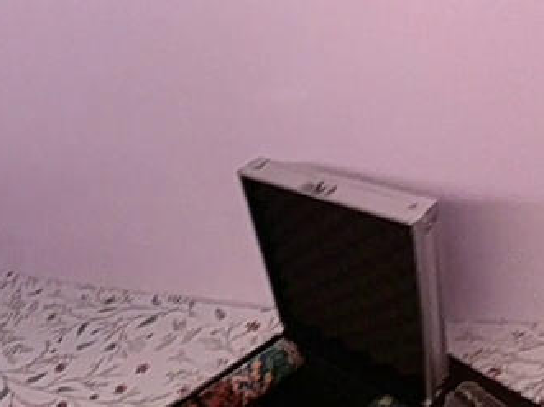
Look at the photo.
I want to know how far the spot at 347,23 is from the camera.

approx. 500mm

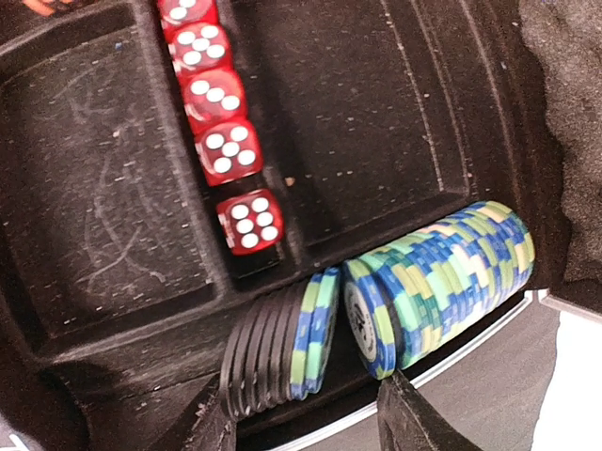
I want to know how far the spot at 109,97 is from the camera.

approx. 84mm

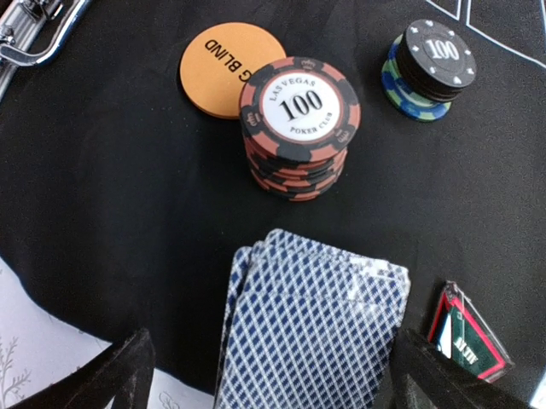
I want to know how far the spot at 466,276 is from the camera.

approx. 112mm

